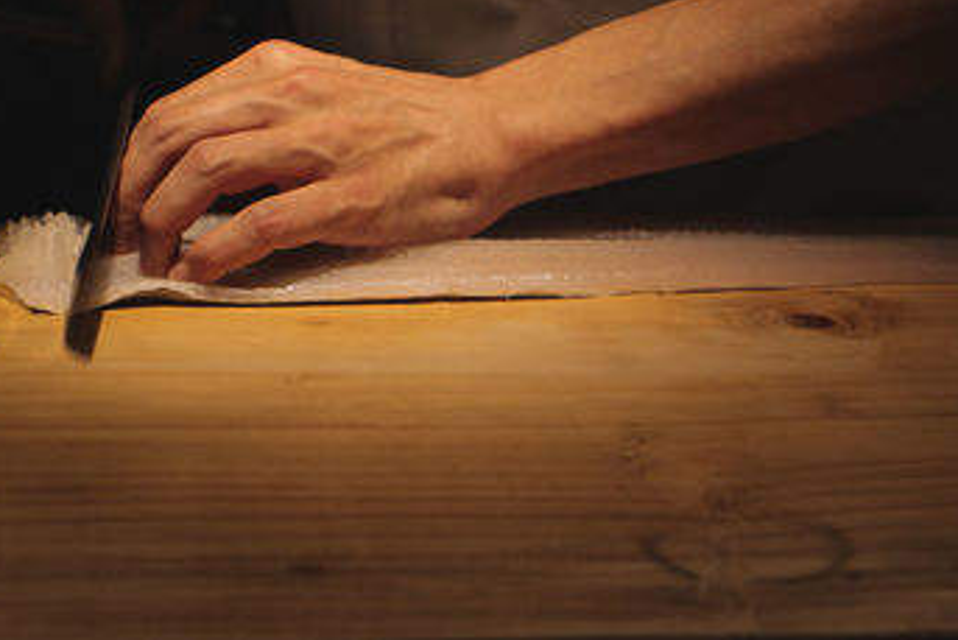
* **viewer distance to the knife at (101, 227):** 72 cm
